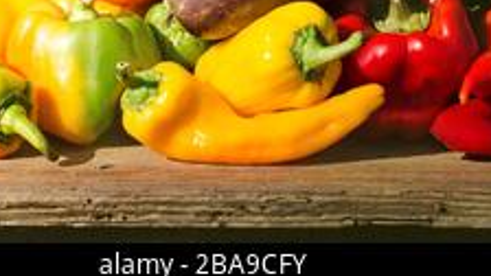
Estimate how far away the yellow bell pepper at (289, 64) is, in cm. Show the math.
Edge pixels: (235, 111), (360, 35)
Real span ≈ 19.3 cm
Span in the image = √((360 - 235)² + (111 - 35)²) = 146 px
Focal length ≈ 1720 px
Depth = focal length · real span / span in the image = 1720 · 19.3 / 146 = 227.4 cm
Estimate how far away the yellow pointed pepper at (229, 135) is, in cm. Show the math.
Edge pixels: (120, 96), (365, 122)
Real span ≈ 32.0 cm
Span in the image = √((365 - 120)² + (122 - 96)²) = 246 px
Depth = focal length · real span / span in the image = 1720 · 32.0 / 246 = 223.7 cm
